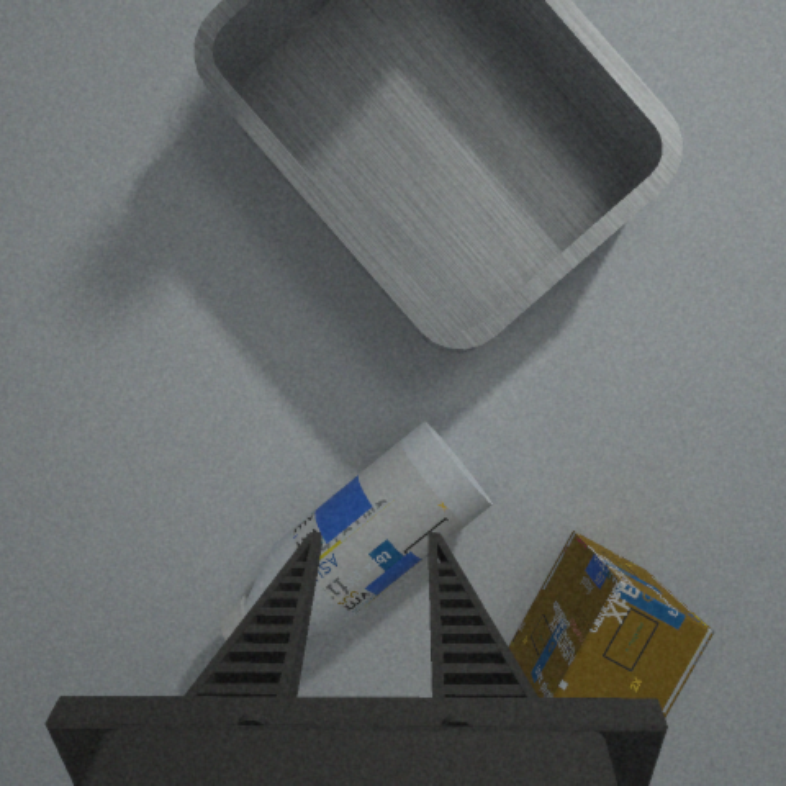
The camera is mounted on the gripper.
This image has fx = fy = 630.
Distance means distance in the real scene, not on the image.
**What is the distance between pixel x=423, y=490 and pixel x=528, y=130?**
~18 cm

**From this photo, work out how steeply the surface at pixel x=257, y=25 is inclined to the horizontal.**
~90°

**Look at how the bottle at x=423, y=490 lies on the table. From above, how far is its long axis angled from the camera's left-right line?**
~39°

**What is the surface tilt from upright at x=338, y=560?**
~83°

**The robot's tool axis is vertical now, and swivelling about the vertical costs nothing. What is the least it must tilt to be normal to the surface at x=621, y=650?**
~0°

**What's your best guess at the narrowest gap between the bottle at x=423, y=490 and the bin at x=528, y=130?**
~3 cm

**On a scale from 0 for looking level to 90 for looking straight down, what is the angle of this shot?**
~86°

